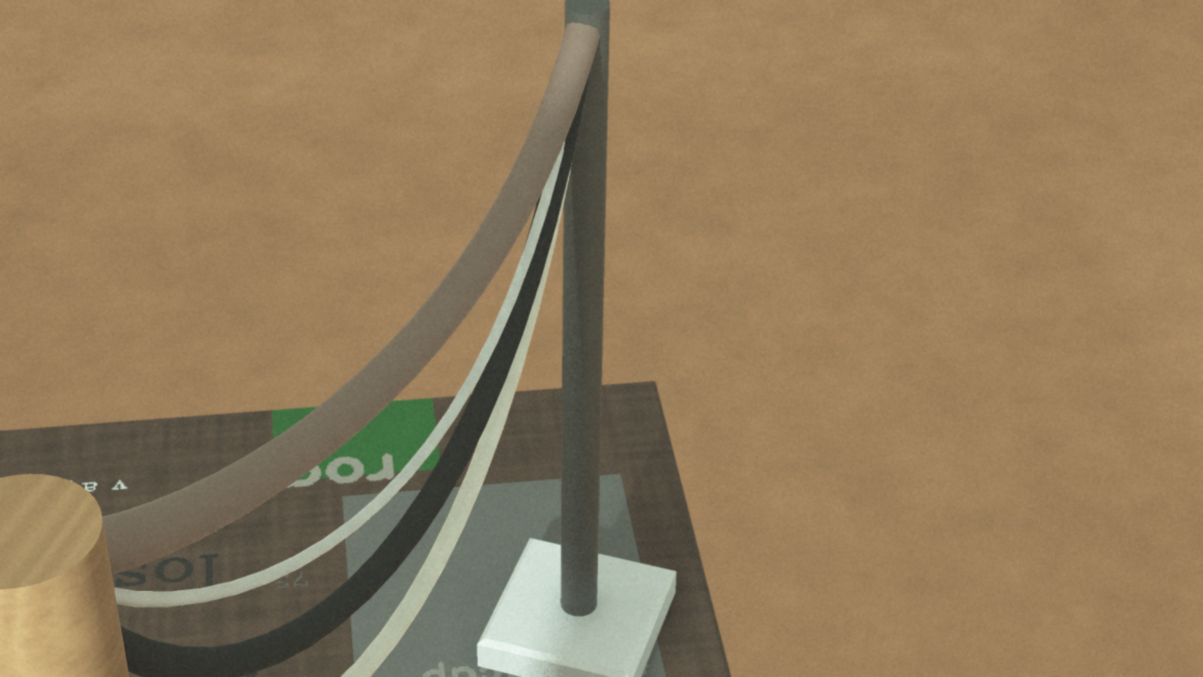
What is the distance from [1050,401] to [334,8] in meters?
0.98

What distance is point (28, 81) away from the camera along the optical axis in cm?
229.1

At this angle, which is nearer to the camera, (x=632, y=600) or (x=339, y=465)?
(x=632, y=600)

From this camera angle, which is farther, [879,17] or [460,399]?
[879,17]

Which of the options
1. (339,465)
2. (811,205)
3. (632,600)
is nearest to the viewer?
(632,600)

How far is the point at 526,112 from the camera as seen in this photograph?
7.409 ft

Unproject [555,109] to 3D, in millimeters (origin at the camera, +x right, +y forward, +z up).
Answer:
(-13, 622, 66)

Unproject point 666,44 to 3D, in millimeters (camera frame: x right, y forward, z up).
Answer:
(72, 2375, 325)

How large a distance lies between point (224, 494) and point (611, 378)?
1480mm

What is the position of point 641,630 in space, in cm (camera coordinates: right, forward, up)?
(1.4, 77.9, -10.6)

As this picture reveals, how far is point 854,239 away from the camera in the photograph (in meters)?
2.08

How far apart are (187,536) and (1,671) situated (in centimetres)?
6.2

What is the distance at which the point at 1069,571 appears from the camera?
1722 millimetres

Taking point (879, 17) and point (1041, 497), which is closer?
point (1041, 497)

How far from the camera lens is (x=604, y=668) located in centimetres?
76.4

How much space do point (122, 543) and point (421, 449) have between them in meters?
0.18

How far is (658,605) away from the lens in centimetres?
79.0

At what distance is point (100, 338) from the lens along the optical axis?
76.43 inches

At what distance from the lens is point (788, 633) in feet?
5.45

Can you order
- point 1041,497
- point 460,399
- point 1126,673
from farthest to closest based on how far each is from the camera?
point 1041,497 > point 1126,673 > point 460,399

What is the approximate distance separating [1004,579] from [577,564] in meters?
1.01

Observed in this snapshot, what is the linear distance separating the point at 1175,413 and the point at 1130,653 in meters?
0.30

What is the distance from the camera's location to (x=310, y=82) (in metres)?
2.30
